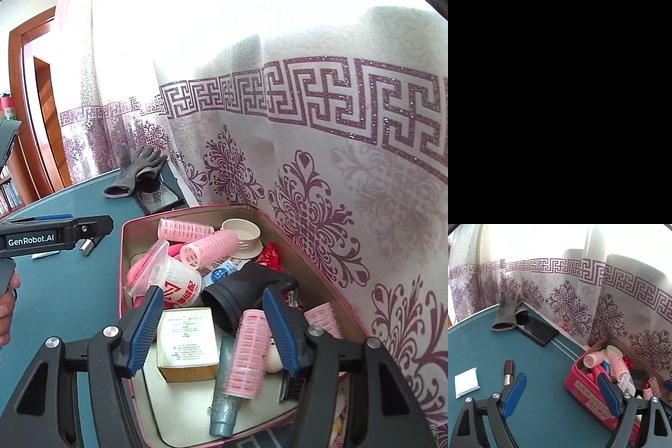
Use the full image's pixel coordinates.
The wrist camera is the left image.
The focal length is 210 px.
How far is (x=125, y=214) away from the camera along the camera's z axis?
0.389 meters

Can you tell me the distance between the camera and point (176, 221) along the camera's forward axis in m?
0.256

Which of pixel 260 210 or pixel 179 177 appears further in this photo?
pixel 179 177

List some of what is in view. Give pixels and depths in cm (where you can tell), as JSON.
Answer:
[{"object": "grey glove", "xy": [134, 174], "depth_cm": 45.5}, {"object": "small carton", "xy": [187, 338], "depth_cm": 13.8}, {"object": "pink tin box", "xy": [126, 248]}]

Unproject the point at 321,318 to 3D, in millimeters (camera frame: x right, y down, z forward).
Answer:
(86, 81, 158)

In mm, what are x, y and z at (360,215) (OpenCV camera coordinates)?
(90, -7, 118)

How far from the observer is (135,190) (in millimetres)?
449

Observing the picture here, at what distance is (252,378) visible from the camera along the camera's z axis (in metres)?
0.117

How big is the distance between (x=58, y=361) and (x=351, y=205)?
17.4 cm

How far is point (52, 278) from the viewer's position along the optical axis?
0.847ft

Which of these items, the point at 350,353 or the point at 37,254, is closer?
the point at 350,353

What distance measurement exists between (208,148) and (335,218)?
0.226 m

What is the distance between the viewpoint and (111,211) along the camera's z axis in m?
0.405

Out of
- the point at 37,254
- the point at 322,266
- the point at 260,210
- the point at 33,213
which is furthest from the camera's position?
the point at 33,213

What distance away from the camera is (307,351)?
64mm

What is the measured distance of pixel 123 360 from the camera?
0.186ft

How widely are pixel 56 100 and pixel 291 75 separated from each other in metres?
0.757

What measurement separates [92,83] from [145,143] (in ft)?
1.009
